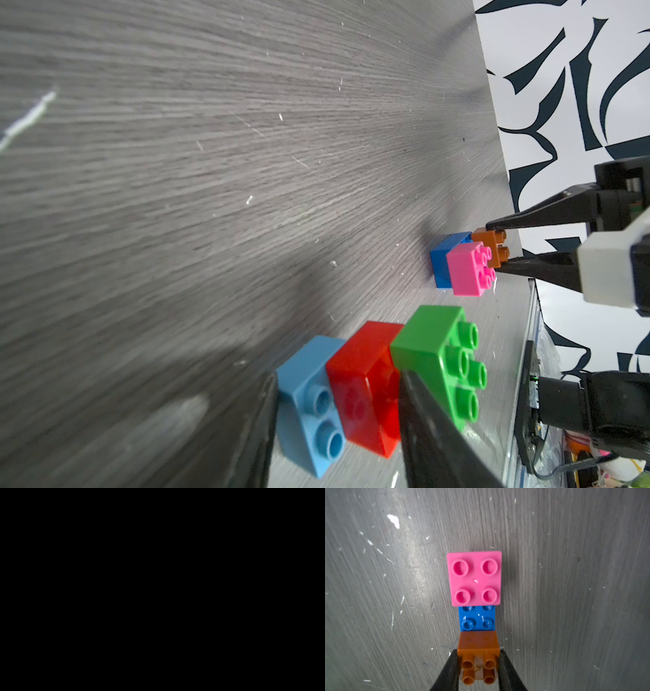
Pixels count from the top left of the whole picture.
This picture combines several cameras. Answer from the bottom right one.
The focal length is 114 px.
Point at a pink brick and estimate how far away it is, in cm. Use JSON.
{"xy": [474, 578], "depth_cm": 6.9}
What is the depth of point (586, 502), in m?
0.09
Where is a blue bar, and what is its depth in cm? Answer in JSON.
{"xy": [476, 618], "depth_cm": 9.2}
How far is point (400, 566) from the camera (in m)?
0.10
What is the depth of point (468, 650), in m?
0.08
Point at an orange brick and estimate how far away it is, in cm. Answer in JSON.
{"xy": [477, 639], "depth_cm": 8.7}
